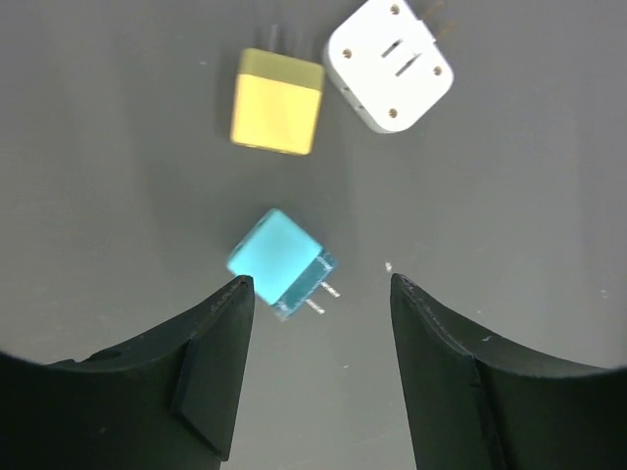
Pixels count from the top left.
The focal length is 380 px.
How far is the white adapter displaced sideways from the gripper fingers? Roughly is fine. Right by 3 cm
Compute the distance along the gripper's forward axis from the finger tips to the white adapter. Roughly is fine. ~13 cm
